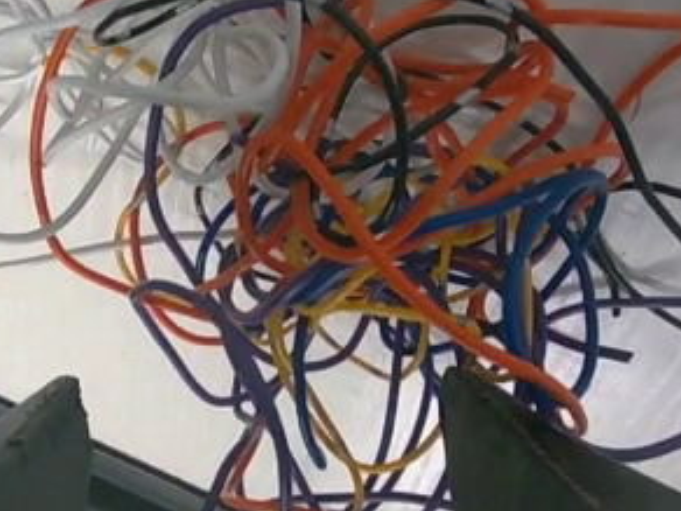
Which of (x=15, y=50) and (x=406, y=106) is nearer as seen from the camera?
(x=406, y=106)

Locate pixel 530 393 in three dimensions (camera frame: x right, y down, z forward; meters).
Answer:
(0.030, 0.022, 0.146)

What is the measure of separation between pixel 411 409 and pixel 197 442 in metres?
0.07

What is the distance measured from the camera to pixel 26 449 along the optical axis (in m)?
0.11

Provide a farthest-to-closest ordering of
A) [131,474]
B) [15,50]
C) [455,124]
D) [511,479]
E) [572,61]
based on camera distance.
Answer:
1. [131,474]
2. [15,50]
3. [455,124]
4. [572,61]
5. [511,479]

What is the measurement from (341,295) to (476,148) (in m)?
0.03

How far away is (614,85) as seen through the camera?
0.483 ft

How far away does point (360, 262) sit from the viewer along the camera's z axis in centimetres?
13.7

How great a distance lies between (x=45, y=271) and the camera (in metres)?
0.23

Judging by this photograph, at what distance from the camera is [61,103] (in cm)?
18.1

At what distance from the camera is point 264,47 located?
0.15 m

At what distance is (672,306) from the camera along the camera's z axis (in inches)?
6.62

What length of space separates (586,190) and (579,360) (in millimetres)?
48

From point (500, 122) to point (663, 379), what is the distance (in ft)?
0.25

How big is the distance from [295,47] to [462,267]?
0.149 feet

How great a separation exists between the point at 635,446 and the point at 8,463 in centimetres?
13.9

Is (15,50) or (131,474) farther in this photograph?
(131,474)

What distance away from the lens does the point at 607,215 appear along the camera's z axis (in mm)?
162

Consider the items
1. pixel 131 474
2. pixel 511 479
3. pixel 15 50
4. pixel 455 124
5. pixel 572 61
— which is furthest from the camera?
pixel 131 474

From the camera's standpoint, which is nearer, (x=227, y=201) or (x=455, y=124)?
(x=455, y=124)

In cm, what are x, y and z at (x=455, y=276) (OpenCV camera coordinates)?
(1.9, 0.4, 15.4)

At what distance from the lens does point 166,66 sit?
15.3 centimetres

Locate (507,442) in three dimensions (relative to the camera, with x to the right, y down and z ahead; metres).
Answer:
(0.020, 0.023, 0.114)
